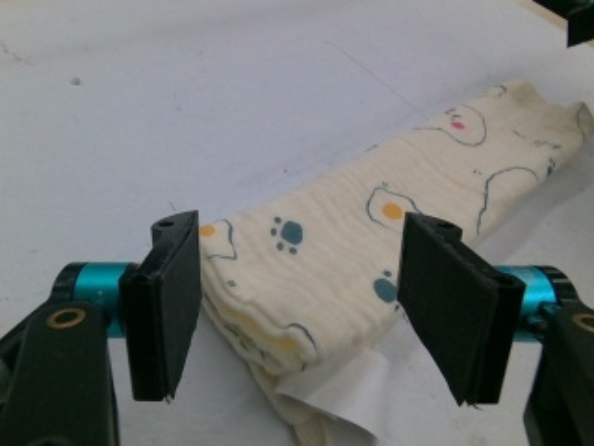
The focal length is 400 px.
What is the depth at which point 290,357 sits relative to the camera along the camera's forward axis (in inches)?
5.01

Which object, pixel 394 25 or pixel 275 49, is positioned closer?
pixel 275 49

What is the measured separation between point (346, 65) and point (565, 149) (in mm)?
154

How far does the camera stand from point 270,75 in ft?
0.887

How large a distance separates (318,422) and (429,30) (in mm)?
369

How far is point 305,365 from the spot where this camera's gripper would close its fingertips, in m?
0.040

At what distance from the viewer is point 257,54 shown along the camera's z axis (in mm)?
282

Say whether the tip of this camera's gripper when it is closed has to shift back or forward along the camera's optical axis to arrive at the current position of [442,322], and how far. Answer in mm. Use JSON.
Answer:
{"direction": "back", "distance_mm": 29}

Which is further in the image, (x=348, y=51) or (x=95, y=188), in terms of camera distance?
(x=348, y=51)

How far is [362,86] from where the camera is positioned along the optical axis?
294 mm

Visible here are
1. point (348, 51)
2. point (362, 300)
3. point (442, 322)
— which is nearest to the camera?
point (442, 322)

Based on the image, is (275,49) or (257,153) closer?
(257,153)

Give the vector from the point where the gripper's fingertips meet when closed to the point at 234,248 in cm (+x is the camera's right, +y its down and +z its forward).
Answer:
(-2.4, 0.2, 4.0)

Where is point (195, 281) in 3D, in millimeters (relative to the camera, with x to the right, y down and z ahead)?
(-24, 14, 92)

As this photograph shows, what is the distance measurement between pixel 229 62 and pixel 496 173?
178 mm

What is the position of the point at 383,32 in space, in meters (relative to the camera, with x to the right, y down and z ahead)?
(0.074, -0.166, 0.358)

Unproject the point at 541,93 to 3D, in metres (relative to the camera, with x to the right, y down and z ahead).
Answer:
(0.211, -0.112, 0.368)

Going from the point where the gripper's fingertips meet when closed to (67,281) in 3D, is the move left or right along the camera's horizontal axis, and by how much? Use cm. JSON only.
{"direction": "left", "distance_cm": 4.4}

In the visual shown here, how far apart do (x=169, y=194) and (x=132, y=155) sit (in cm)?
3.1

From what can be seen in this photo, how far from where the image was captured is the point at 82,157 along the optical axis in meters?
0.185

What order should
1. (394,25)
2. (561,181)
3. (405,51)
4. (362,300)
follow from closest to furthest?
(362,300)
(561,181)
(405,51)
(394,25)

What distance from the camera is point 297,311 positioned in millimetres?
135

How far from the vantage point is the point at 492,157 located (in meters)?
0.244

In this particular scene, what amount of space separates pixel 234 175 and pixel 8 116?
0.381 feet

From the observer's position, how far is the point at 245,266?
0.150 metres

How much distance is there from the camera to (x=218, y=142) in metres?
0.218

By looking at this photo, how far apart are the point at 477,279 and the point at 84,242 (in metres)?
0.147
